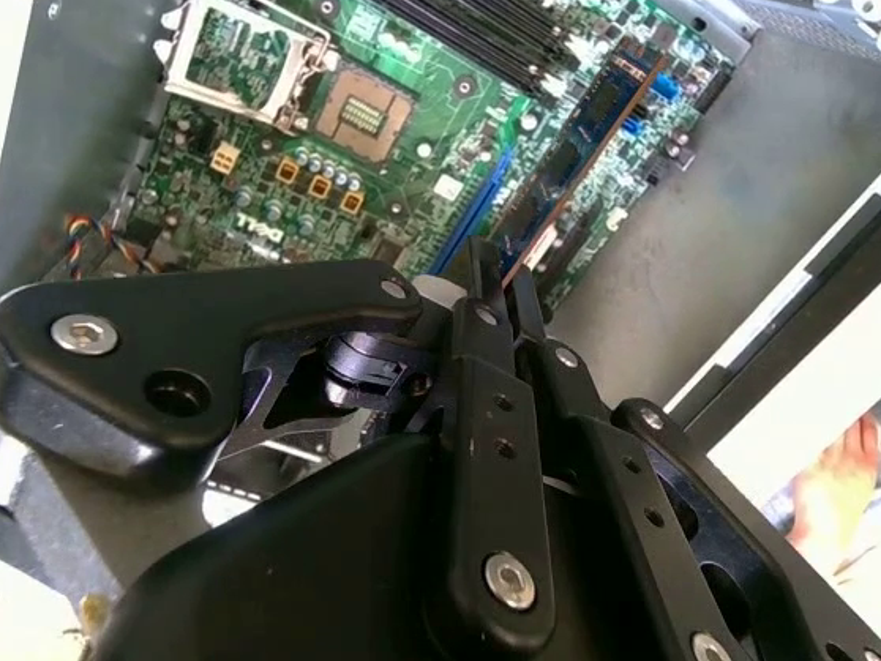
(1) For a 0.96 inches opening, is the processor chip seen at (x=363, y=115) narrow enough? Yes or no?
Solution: No
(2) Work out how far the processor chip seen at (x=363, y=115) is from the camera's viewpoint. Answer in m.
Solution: 0.318
